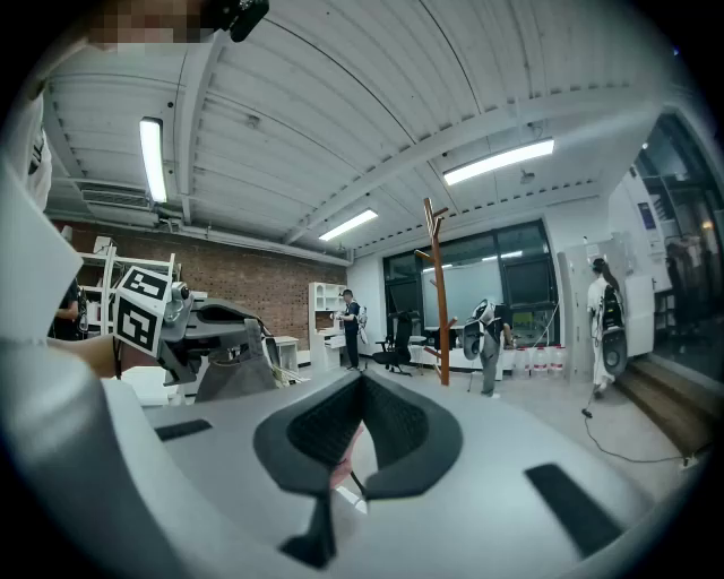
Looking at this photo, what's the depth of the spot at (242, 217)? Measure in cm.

239.5 cm, roughly.

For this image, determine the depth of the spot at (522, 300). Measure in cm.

That's 226.6 cm.

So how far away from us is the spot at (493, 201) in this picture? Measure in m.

I'd estimate 2.233 m.

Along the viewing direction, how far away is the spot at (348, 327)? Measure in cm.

Looks like 313.3 cm.

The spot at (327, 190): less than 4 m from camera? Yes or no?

yes

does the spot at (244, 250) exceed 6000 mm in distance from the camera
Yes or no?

no

